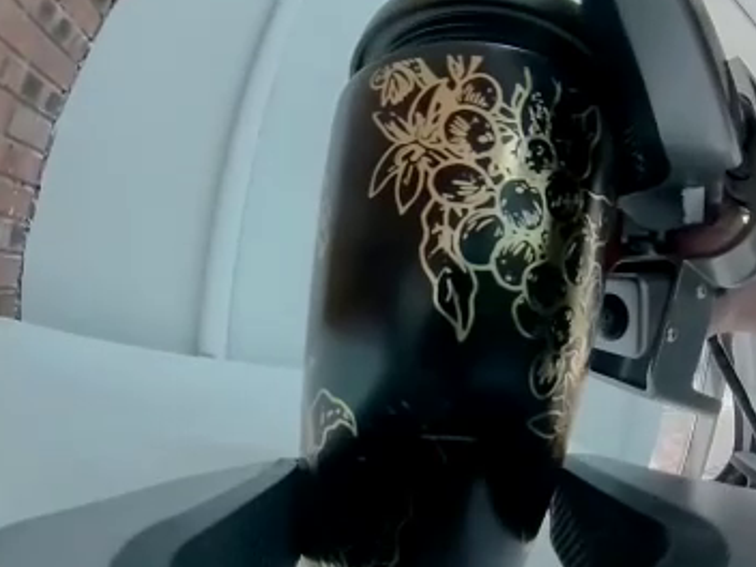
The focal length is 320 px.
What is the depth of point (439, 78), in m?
0.072
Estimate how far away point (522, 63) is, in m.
0.069
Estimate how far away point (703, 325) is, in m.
0.098
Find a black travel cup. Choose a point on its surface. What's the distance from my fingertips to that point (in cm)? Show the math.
Where the fingertips would meet: pixel (445, 450), depth ≈ 11.0 cm
Black travel cup: pixel (456, 282), depth ≈ 7.4 cm
Ahead = object depth - fingertip depth = 7.4 - 11.0 = -3.6 cm
Right of the fingertips ≈ 0.0 cm
Down from the fingertips ≈ -5.8 cm
Straight-line distance = √(ahead² + right² + down²) = √((-3.6)² + 0.0² + (-5.8)²) = 6.8 cm
